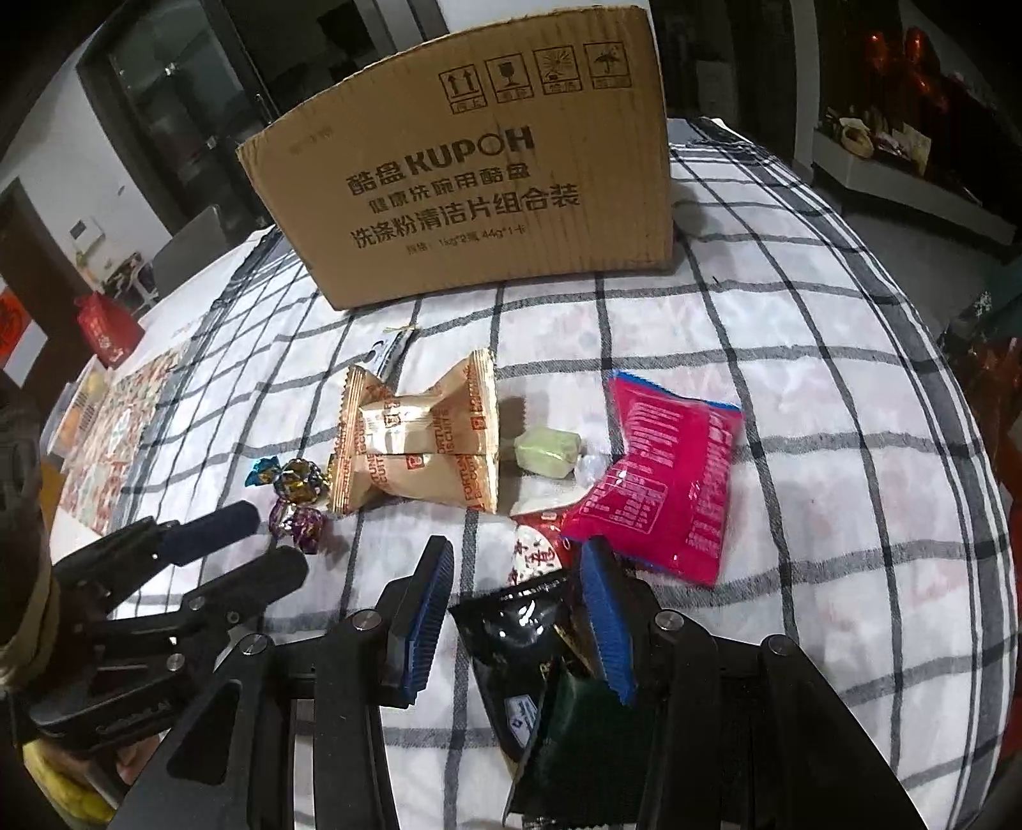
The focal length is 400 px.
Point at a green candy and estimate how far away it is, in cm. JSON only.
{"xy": [547, 451], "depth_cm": 15.3}
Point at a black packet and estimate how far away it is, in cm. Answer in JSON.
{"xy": [531, 645], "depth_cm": 10.1}
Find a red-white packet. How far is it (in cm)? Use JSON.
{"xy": [537, 550], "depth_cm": 12.4}
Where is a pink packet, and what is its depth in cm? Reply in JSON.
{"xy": [671, 486], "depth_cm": 12.0}
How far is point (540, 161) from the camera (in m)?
0.15
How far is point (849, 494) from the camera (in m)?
0.12
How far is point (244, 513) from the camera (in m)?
0.16
